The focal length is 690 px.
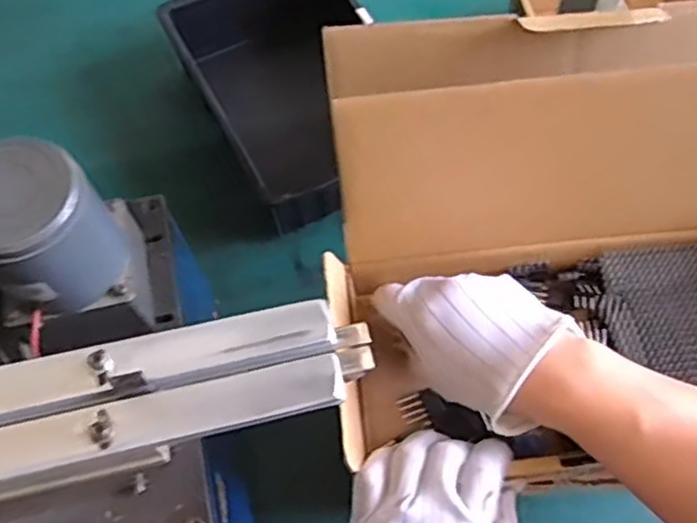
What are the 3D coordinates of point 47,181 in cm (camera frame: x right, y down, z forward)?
(-16.5, -4.3, 40.2)

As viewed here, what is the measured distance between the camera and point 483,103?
390 millimetres

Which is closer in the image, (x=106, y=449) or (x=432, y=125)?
(x=106, y=449)

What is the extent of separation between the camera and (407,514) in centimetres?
38.7

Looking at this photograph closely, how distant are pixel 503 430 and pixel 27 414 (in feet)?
0.84

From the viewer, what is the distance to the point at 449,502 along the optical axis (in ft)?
1.26

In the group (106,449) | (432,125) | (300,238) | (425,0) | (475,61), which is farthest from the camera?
(425,0)

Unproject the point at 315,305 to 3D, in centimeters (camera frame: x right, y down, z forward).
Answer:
(-1.7, 2.3, 36.2)

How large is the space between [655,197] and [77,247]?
1.263ft

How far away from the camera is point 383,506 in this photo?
1.303 ft

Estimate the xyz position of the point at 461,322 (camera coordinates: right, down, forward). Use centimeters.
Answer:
(6.8, 3.6, 41.0)

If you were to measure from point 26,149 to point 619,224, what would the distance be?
1.278 ft

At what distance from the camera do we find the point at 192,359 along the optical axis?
1.135 ft

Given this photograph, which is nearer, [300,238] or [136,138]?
[300,238]

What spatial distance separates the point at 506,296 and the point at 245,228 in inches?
15.32

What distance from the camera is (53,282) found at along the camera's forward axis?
431 millimetres

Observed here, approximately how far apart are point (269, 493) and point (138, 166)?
40.2 cm

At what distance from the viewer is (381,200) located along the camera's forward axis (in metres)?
0.45

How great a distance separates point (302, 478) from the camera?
0.64 m

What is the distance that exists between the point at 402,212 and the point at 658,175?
0.588 ft

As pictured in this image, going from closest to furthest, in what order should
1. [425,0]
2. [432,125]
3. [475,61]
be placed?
[432,125] < [475,61] < [425,0]

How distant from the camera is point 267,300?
0.72 metres

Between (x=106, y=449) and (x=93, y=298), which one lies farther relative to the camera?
(x=93, y=298)
